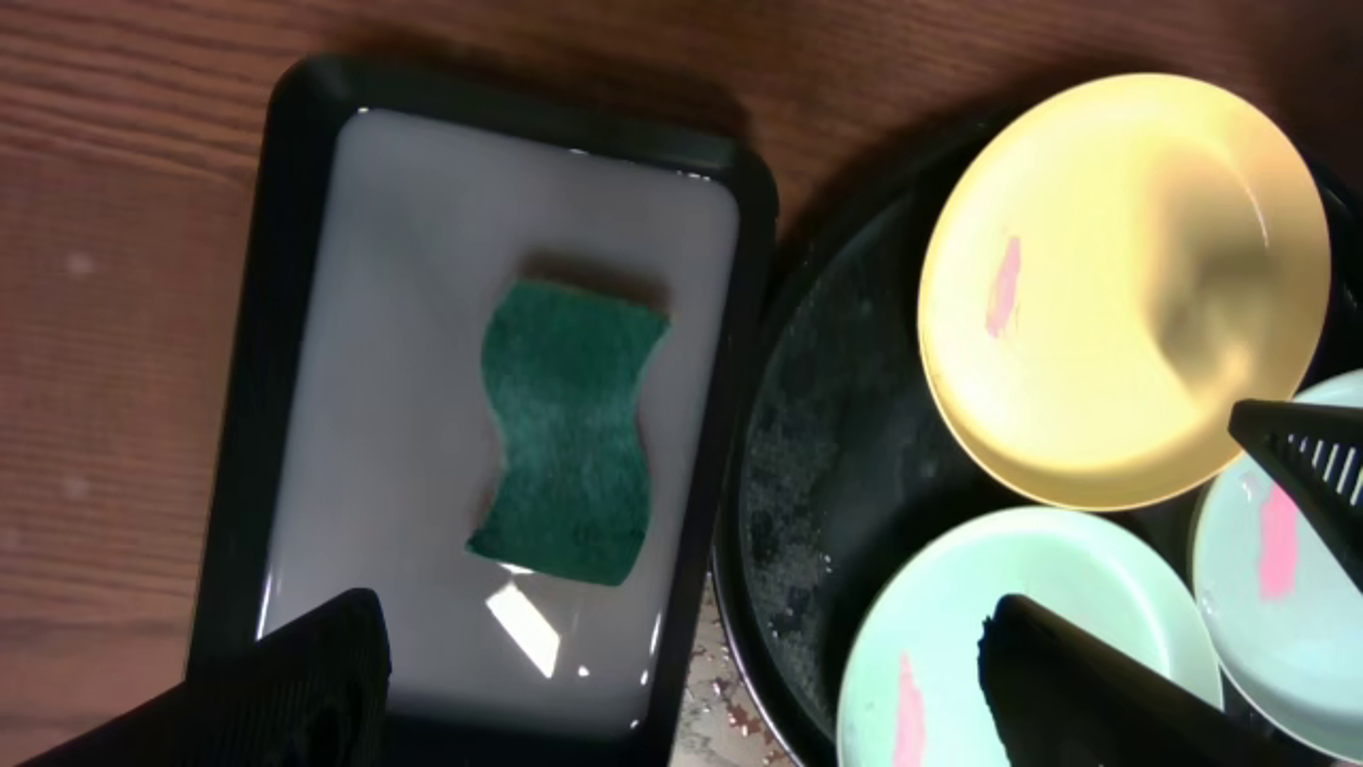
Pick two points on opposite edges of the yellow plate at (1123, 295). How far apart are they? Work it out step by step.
True span ≈ 18.7 cm
Edges: (965, 447), (1280, 133)
Span in pixels = √((1280 − 965)² + (447 − 133)²) = 445 px
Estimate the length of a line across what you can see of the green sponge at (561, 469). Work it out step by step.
True span ≈ 11.1 cm
Edges: (552, 573), (578, 291)
Span in pixels = √((578 − 552)² + (573 − 291)²) = 283 px
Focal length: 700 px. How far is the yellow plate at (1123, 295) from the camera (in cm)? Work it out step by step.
Depth = focal length × true span / span in pixels = 700 × 18.7 / 445 = 29.4 cm
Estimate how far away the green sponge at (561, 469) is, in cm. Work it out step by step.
Depth = focal length × true span / span in pixels = 700 × 11.1 / 283 = 27.5 cm
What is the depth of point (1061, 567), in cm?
32.1
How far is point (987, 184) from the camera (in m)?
0.29
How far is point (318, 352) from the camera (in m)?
0.28
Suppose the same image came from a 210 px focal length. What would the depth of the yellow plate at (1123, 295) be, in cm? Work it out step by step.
Depth = focal length × true span / span in pixels = 210 × 18.7 / 445 = 8.8 cm
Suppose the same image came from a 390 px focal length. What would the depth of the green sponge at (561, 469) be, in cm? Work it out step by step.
Depth = focal length × true span / span in pixels = 390 × 11.1 / 283 = 15.3 cm
